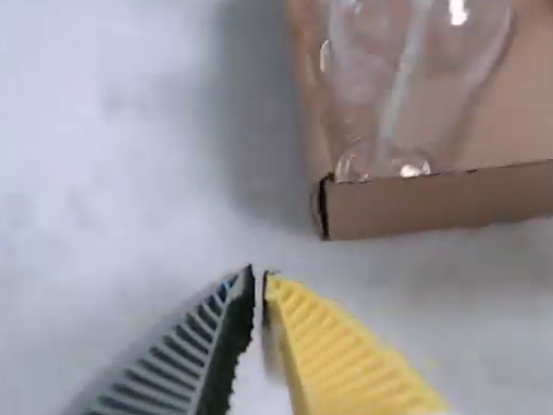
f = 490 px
<question>Depth-wise, the point at (x=33, y=410) or the point at (x=137, y=23): which comes first?</question>
<answer>point at (x=33, y=410)</answer>
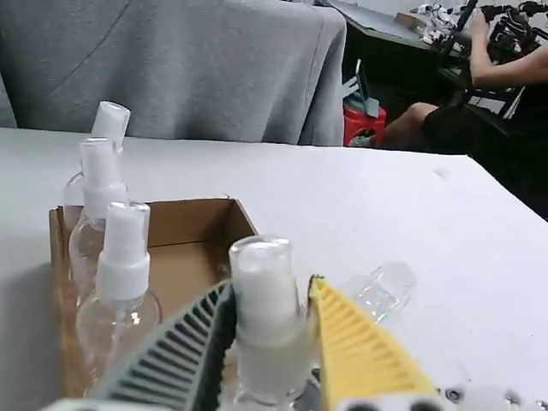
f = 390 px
<question>Depth-wise, the point at (x=503, y=246) or the point at (x=501, y=196): which comes first?</question>
<answer>point at (x=503, y=246)</answer>
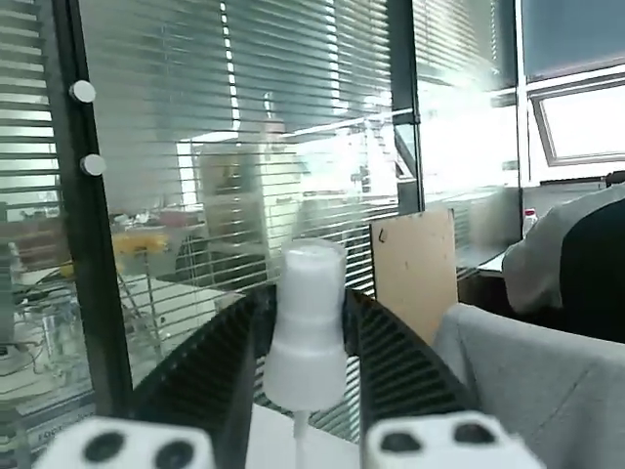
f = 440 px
<question>Depth-wise, the point at (x=115, y=190) or the point at (x=204, y=73): which comes first?</question>
<answer>point at (x=115, y=190)</answer>
